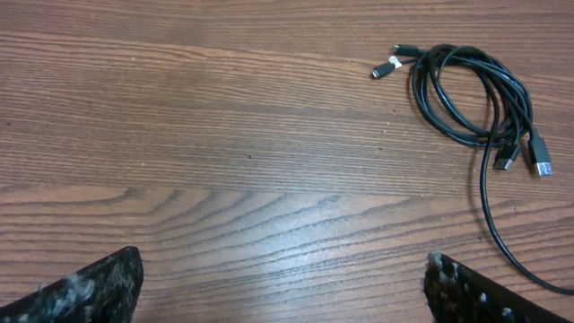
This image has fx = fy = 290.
(1) Depth estimate for the plug located at 508,152, please.
Solution: The distance from the camera to the plug located at 508,152 is 11.7 inches.
(2) sideways offset the plug located at 508,152 vs gripper
Solution: For the fingers to line up with the plug located at 508,152, the hand should shift 9.0 inches to the right.
